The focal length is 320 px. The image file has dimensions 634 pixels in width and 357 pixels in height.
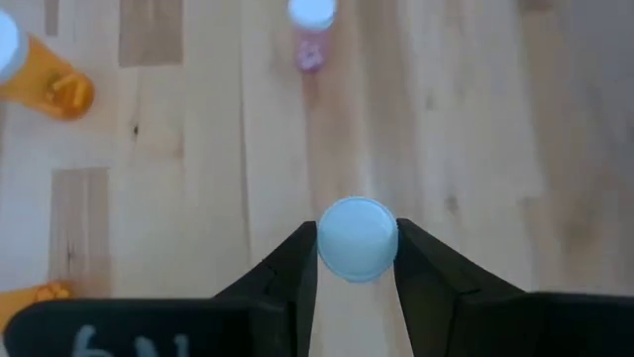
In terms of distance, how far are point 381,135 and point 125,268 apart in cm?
20.0

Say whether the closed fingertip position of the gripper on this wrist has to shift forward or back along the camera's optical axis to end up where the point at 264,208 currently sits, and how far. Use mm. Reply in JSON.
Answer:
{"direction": "forward", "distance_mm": 116}

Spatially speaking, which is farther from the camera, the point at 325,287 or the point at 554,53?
the point at 554,53

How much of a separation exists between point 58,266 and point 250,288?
223mm

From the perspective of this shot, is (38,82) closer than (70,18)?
Yes

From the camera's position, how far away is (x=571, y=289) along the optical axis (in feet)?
0.747

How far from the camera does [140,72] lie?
23.5 cm

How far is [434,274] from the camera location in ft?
0.234

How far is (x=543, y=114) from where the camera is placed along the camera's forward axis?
0.246 metres

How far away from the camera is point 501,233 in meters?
0.231

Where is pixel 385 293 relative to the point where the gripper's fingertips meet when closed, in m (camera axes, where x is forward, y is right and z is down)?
(0.112, 0.033, 0.059)

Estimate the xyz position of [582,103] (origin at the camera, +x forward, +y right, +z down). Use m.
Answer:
(0.249, 0.204, -0.060)

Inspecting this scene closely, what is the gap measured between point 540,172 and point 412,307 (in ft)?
0.695

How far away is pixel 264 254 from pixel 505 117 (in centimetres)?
20.7

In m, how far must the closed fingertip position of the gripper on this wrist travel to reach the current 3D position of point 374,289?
0.128

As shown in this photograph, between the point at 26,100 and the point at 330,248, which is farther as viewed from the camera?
the point at 26,100

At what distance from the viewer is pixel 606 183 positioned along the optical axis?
0.790 feet

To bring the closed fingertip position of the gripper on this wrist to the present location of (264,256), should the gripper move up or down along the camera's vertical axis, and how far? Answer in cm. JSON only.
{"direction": "down", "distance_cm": 3.4}

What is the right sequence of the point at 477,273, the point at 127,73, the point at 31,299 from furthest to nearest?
the point at 127,73, the point at 31,299, the point at 477,273

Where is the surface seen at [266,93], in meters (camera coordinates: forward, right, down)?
(0.238, -0.041, -0.064)

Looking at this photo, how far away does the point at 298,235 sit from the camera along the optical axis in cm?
9.2

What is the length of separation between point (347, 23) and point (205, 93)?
0.397 ft

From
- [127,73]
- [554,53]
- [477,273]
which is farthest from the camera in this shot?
[554,53]

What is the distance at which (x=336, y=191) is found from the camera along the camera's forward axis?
0.230 meters

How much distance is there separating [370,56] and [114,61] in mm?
191

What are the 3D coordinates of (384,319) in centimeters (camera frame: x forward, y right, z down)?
(21.8, 4.3, 9.5)

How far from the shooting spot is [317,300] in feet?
0.715
